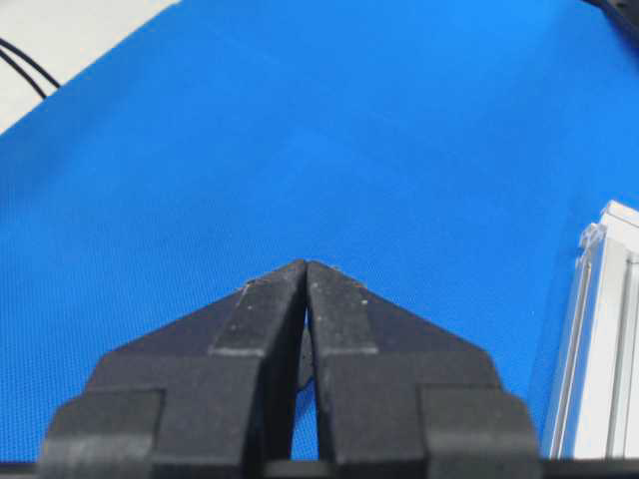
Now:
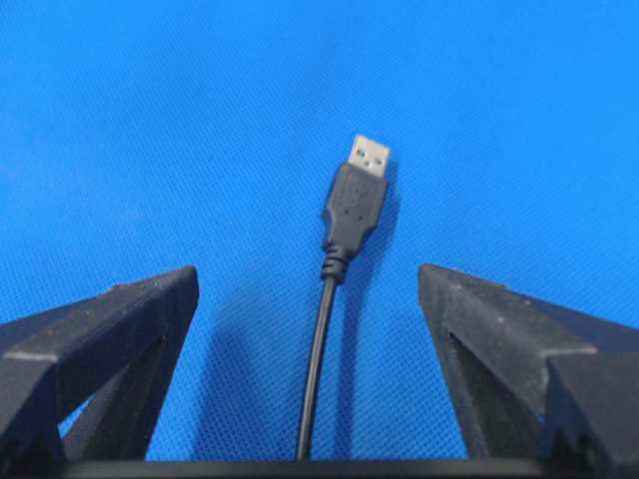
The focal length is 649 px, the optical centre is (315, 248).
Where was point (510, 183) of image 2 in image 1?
hidden
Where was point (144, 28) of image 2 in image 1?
[193, 186]
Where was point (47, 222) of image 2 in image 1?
[81, 305]
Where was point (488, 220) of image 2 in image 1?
hidden
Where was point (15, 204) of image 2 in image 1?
[61, 284]
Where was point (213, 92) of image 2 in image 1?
[229, 249]
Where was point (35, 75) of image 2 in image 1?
[104, 194]
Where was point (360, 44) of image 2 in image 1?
[342, 250]
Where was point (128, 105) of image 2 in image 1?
[165, 238]
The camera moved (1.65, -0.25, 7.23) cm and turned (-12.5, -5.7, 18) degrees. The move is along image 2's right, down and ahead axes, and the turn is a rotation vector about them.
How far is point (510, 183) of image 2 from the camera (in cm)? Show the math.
Match in image 1: hidden, so can't triangulate
Depth ≈ 19.7 cm
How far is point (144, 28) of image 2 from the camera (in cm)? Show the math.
Match in image 1: (193, 186)
Lens distortion: small
Without the rotation = (193, 186) rotated by (12.5, 5.7, -18) degrees = (219, 75)
Shift in x = 219 - 144 = 75 px
Pixels from centre = 219 - 315 = -96 px
Depth = (focal length · move right - pixels from centre · move ahead) / shift = (649 · 1.65 - (-96) · 7.23) / 75 = (1070.85 - (-694.08)) / 75 = 1764.93 / 75 = 23.5 cm
